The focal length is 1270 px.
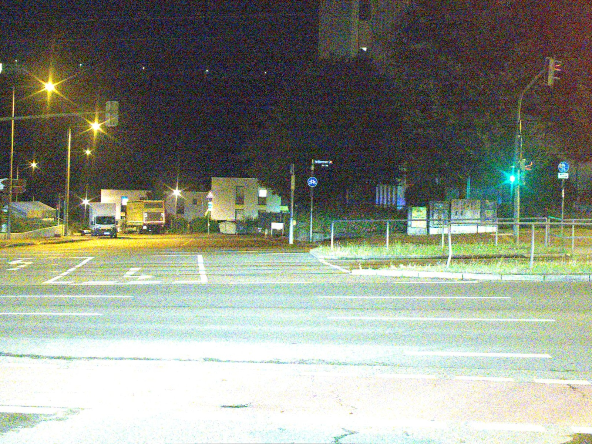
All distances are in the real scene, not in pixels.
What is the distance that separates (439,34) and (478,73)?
3.01 meters

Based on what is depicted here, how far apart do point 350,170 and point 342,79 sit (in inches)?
165

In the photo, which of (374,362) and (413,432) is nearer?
(413,432)

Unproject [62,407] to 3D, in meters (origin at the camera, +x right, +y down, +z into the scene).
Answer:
(-1.75, 1.38, 9.50)

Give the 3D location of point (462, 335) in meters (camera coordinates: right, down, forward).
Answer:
(2.00, 1.35, 15.31)

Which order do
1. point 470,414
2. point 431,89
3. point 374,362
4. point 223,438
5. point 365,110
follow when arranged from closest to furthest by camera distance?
point 223,438 < point 470,414 < point 374,362 < point 431,89 < point 365,110

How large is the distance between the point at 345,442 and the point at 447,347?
19.0 ft

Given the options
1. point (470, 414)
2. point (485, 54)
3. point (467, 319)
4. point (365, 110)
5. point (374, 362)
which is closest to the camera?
point (470, 414)

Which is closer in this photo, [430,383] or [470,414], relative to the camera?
[470,414]

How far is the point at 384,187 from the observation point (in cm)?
7134

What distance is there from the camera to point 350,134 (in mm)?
58040

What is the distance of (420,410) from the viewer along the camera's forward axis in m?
9.78

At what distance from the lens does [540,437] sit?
29.0 feet

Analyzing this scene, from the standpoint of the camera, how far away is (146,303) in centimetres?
1905

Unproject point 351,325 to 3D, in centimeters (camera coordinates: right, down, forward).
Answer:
(71, 131, 1612)

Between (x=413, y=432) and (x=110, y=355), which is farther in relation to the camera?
(x=110, y=355)

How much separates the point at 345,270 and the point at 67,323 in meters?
12.6

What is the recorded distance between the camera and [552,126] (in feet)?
204

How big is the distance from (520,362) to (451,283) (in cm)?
1008

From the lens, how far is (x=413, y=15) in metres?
63.1

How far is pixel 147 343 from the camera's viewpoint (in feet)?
45.8

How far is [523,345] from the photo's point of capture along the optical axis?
14489mm

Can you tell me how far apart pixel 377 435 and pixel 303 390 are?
205 centimetres
